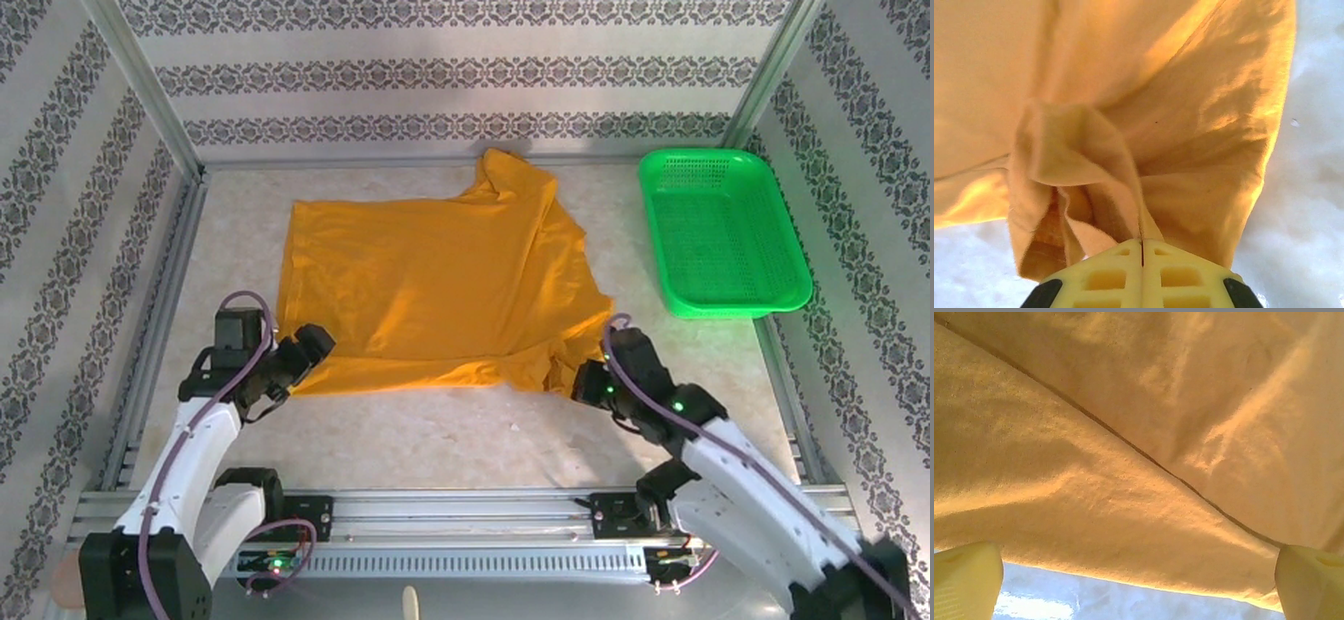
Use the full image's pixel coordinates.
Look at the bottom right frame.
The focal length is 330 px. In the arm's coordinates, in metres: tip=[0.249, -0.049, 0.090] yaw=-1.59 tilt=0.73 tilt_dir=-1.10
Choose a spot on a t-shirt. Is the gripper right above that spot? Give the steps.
T-shirt: pixel (1125, 445)
Spot straight below the gripper: (1038, 496)
Offset right in the picture ≈ 0.048 m
Offset up in the picture ≈ 0.020 m
Picture right, in the arm's axes = (cos(yaw), sin(yaw)) = (cos(-1.59), sin(-1.59)) = (-0.019, -1.000)
Picture up, in the arm's axes = (-sin(yaw), cos(yaw)) = (1.000, -0.019)
Move = offset right * picture right + offset up * picture up = 0.048 * (-0.019, -1.000) + 0.020 * (1.000, -0.019) = (0.019, -0.048) m
Goal = tip + move = (0.249, -0.049) + (0.019, -0.048) = (0.268, -0.097) m
Distance to move = sqrt(0.019^2 + (-0.048)^2) = 0.052 m
Lined up (within 0.02 m)? 0.052 >= 0.02, so no
